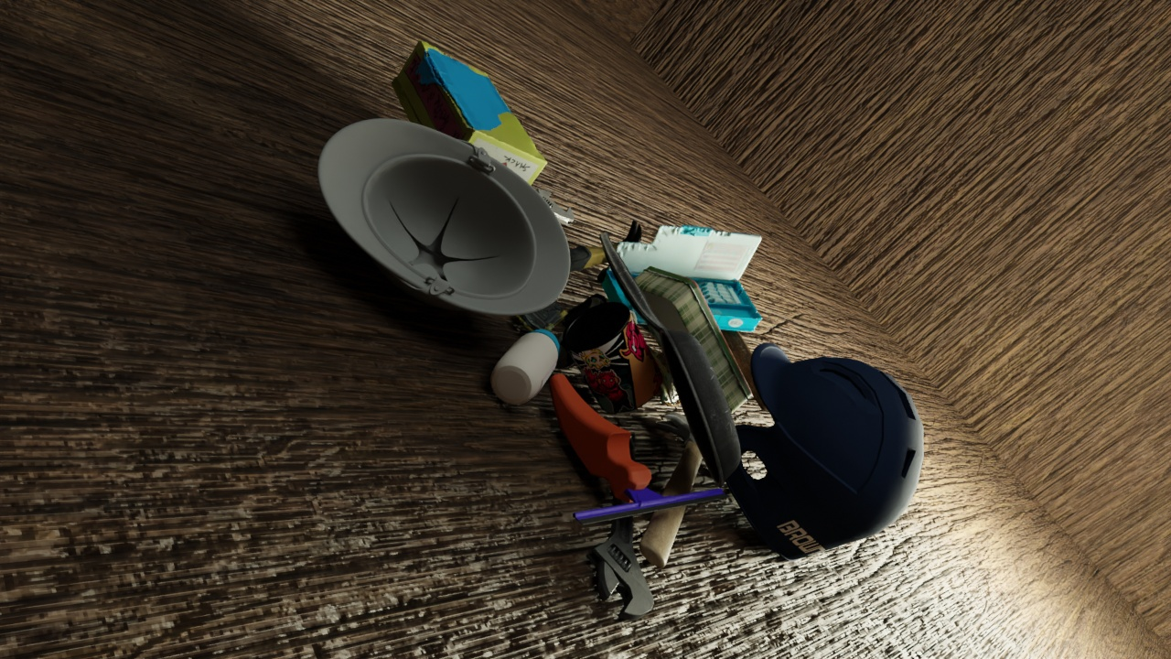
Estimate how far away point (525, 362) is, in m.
0.861
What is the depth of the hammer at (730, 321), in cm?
123.7
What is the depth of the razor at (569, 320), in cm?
102.2
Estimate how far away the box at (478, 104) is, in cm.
104.8
